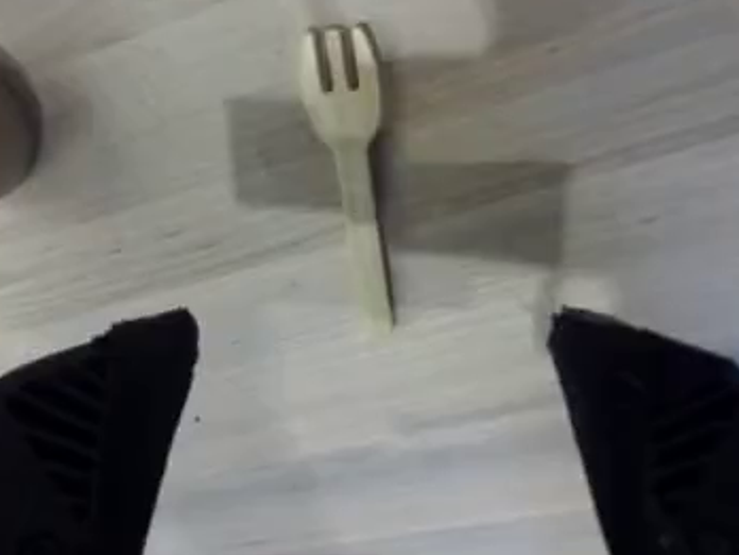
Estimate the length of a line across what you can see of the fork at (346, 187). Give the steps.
Physical size ≈ 8.7 cm
Edges: (336, 28), (353, 276)
Size in the image = sqrt((353 - 336)^2 + (276 - 28)^2) = 249 px
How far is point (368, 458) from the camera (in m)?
0.330
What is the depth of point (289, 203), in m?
0.275
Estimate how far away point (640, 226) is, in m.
0.258
